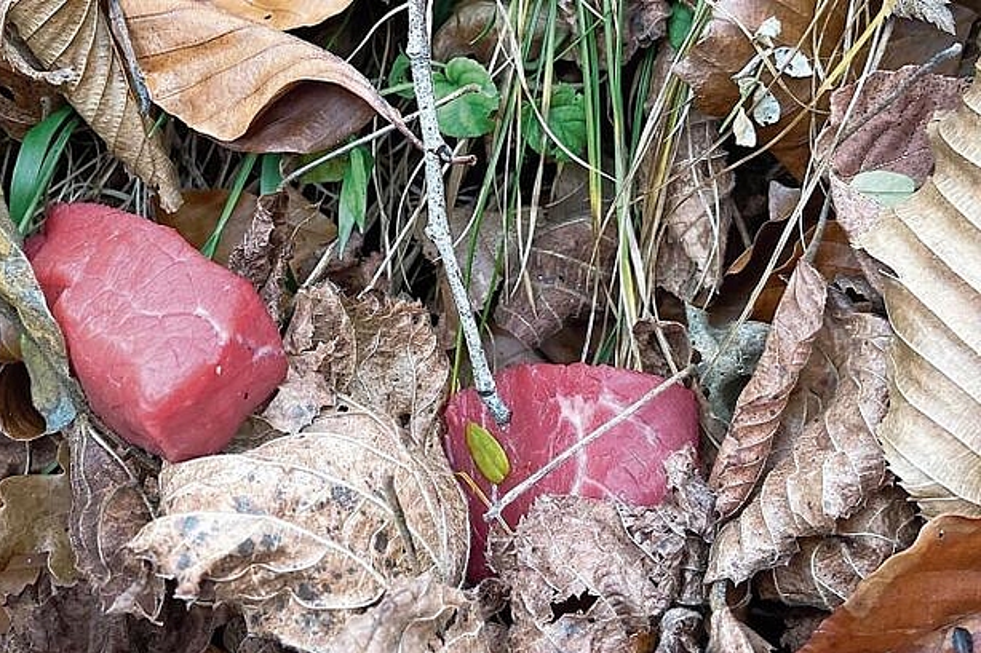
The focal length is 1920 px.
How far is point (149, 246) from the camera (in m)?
0.339
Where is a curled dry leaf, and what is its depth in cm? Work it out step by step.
Pixel: (309, 526)
Edges: (133, 548), (462, 500)
Size in pixels = √((462 − 133)² + (548 − 500)²) = 332 px
Actual size ≈ 5.6 cm
Depth = focal length × actual size ÷ size in pixels = 1920 × 5.6 ÷ 332 = 32.4 cm
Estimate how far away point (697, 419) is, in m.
0.352
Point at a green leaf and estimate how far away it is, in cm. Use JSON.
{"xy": [7, 277], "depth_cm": 33.8}
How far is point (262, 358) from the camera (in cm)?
33.4
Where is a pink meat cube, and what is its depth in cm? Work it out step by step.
Pixel: (157, 331)
Edges: (51, 209), (240, 420)
Size in pixels = √((240 − 51)² + (420 − 209)²) = 283 px
Actual size ≈ 4.9 cm
Depth = focal length × actual size ÷ size in pixels = 1920 × 4.9 ÷ 283 = 33.2 cm
